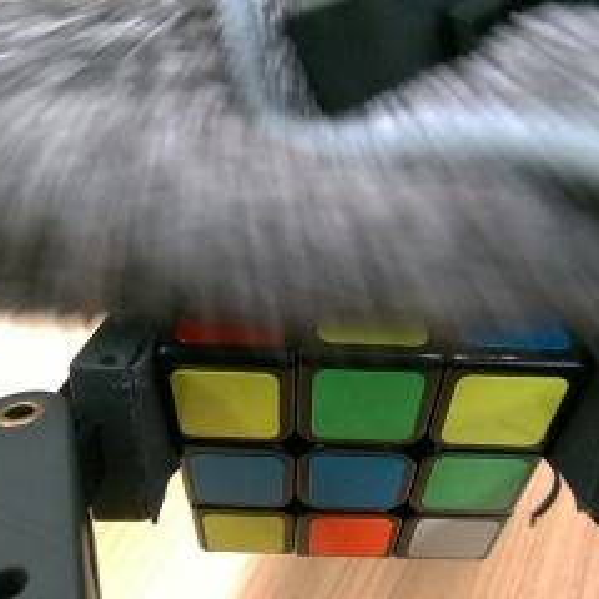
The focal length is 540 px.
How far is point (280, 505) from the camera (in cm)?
9.9
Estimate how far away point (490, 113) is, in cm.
7.7
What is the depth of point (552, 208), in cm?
7.9
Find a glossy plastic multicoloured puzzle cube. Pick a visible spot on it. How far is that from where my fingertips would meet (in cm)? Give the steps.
Where the fingertips would meet: pixel (340, 335), depth ≈ 11.4 cm
Glossy plastic multicoloured puzzle cube: pixel (363, 430), depth ≈ 8.6 cm
Ahead = object depth - fingertip depth = 8.6 - 11.4 = -2.8 cm
Right of the fingertips ≈ 0.1 cm
Down from the fingertips ≈ 1.3 cm
Total distance = √(ahead² + right² + down²) = √((-2.8)² + 0.1² + 1.3²) = 3.1 cm
